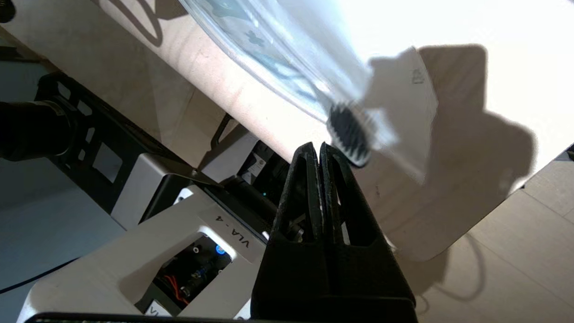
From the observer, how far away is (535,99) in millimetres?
188

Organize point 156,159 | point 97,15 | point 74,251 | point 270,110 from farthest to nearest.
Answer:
point 97,15 → point 74,251 → point 156,159 → point 270,110

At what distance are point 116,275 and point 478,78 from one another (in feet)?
1.122

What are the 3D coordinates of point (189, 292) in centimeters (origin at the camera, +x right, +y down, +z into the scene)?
(-14.8, 19.8, 45.4)

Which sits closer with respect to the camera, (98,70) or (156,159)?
(156,159)

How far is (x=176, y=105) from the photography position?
1.316m

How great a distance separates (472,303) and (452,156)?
114.3 cm

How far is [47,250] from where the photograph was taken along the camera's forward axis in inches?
40.48

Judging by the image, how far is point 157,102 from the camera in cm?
135.6

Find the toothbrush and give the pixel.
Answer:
(350, 140)

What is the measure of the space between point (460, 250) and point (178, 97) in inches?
49.79

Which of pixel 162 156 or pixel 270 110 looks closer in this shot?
pixel 270 110

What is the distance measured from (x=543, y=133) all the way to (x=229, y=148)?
31.88 inches

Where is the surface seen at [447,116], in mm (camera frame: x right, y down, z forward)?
(114, -32, 210)

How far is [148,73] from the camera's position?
52.73 inches

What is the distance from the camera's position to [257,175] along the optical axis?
3.158ft

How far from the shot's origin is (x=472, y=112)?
0.667 ft

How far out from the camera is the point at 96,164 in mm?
515
